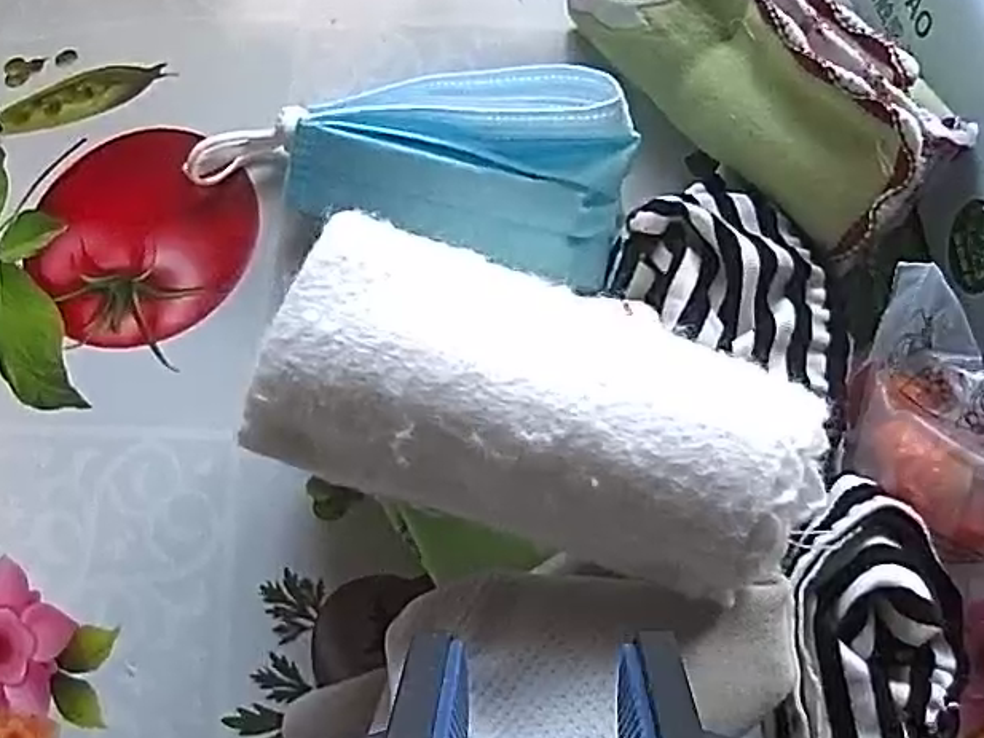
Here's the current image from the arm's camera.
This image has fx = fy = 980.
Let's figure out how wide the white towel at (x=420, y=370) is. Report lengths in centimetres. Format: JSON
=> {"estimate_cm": 4.4}
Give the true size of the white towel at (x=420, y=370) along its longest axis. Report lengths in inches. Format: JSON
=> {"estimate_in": 4.0}
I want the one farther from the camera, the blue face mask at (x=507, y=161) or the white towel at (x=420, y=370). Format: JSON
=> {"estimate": "blue face mask"}
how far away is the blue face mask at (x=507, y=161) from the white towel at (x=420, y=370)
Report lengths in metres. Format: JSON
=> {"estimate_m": 0.081}
